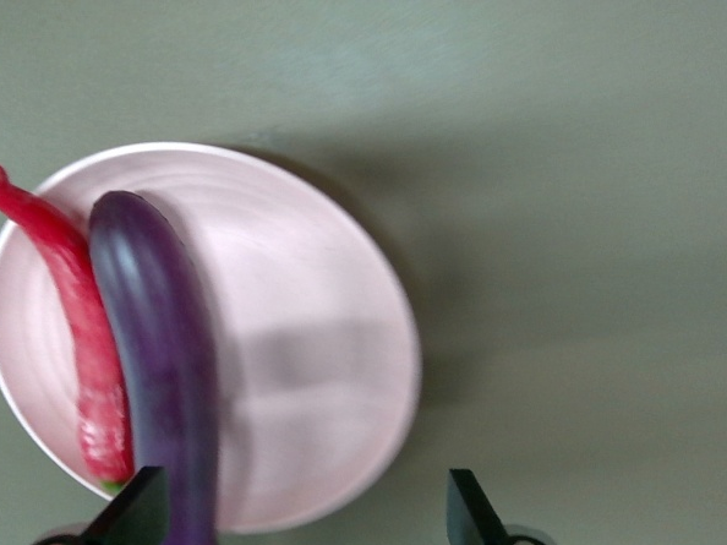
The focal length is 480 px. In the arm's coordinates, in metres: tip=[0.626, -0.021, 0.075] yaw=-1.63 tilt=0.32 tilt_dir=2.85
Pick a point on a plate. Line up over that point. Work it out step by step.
Plate: at (317, 342)
Going straight down, the gripper lands at: (328, 368)
Offset right in the image ≈ -0.005 m
Offset up in the image ≈ 0.014 m
Image right, in the arm's axes = (cos(yaw), sin(yaw)) = (cos(-1.63), sin(-1.63)) = (-0.059, -0.998)
Image up, in the arm's axes = (-sin(yaw), cos(yaw)) = (0.998, -0.059)
Move = offset right * image right + offset up * image up = -0.005 * (-0.059, -0.998) + 0.014 * (0.998, -0.059) = (0.014, 0.004) m
Goal = tip + move = (0.626, -0.021) + (0.014, 0.004) = (0.640, -0.017) m
Length of the move = sqrt(0.014^2 + 0.004^2) = 0.015 m
Lined up before moving (within 0.02 m)? 0.015 < 0.02, so yes
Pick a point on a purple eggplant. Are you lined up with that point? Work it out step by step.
Purple eggplant: at (148, 284)
Going straight down, the gripper lands at: (328, 368)
Offset right in the image ≈ -0.064 m
Offset up in the image ≈ 0.057 m
Image right, in the arm's axes = (cos(yaw), sin(yaw)) = (cos(-1.63), sin(-1.63)) = (-0.059, -0.998)
Image up, in the arm's axes = (-sin(yaw), cos(yaw)) = (0.998, -0.059)
Move = offset right * image right + offset up * image up = -0.064 * (-0.059, -0.998) + 0.057 * (0.998, -0.059) = (0.061, 0.061) m
Goal = tip + move = (0.626, -0.021) + (0.061, 0.061) = (0.687, 0.040) m
Length of the move = sqrt(0.061^2 + 0.061^2) = 0.086 m
Lined up (within 0.02 m)? 0.086 >= 0.02, so no
